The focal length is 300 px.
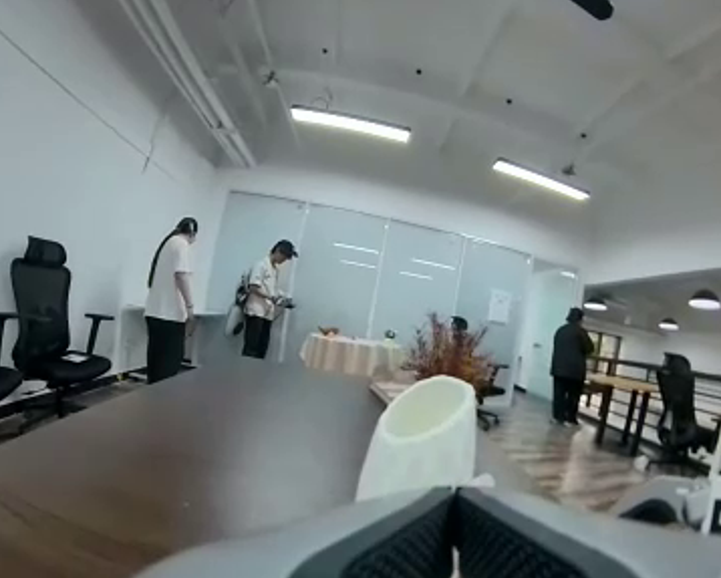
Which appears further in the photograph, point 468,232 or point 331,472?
point 468,232

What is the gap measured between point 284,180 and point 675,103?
15.204ft

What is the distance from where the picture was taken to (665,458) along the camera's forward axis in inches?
62.93

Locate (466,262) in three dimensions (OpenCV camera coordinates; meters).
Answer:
(1.408, -0.382, 3.969)

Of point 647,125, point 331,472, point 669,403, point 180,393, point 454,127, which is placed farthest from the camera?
point 454,127

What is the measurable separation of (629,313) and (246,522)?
6.669 m

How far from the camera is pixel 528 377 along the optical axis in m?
4.665

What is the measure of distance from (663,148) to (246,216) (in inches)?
209.59

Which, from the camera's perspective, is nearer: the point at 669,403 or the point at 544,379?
the point at 669,403

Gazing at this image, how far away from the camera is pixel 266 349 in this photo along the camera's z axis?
374.2 centimetres

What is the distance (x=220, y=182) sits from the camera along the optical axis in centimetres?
407.9

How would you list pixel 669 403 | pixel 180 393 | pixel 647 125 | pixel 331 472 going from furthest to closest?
1. pixel 647 125
2. pixel 669 403
3. pixel 180 393
4. pixel 331 472

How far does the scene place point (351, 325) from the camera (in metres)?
3.859

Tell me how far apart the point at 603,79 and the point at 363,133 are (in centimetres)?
303.5

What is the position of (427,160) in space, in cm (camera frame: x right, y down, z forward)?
(88.0, -184.5, 415.7)

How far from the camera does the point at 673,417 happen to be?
1.400 m

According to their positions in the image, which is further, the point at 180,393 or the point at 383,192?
the point at 383,192

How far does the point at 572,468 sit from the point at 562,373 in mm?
1537

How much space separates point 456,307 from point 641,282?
2.753 meters

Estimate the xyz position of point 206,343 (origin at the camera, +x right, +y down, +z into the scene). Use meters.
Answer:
(-1.985, 0.640, 3.853)

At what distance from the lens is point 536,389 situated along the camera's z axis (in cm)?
442.6

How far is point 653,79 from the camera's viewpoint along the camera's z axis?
173.5 cm

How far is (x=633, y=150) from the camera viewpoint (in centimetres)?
275.2
